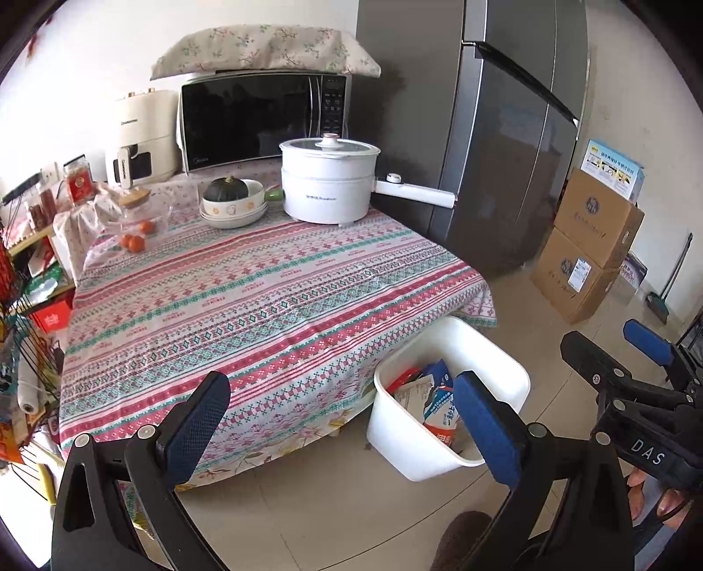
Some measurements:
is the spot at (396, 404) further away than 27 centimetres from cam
yes
